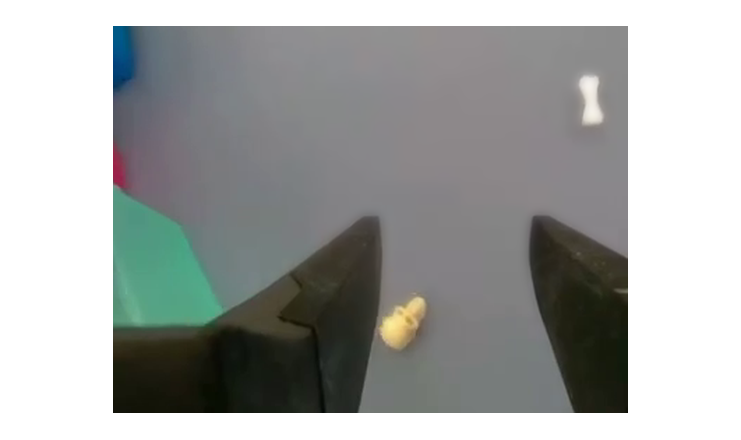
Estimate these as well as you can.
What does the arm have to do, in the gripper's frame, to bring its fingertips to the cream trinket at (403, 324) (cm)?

1.5 to the left, then 8.0 down, then 6.8 forward

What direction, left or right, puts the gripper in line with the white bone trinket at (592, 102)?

right

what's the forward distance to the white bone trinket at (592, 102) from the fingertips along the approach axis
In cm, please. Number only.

12.0

